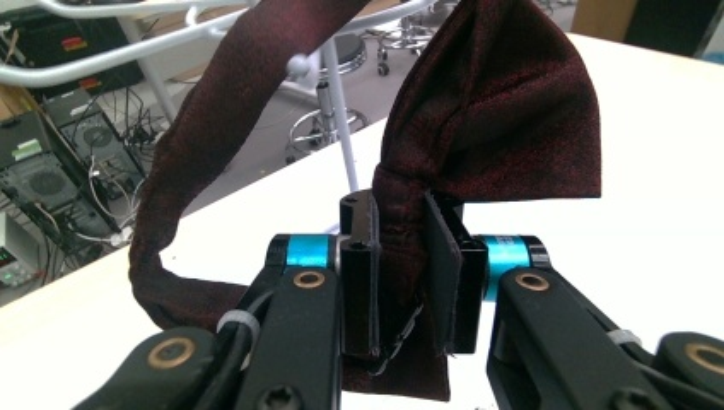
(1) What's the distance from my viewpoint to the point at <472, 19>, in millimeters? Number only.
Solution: 87
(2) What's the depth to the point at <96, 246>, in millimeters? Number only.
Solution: 1295
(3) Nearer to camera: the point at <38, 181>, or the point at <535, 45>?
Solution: point at <535, 45>
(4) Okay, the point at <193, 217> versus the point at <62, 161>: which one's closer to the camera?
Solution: point at <193, 217>
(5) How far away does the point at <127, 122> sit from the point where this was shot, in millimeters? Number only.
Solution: 1851
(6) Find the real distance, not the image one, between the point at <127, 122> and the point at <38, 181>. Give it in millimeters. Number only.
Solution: 853
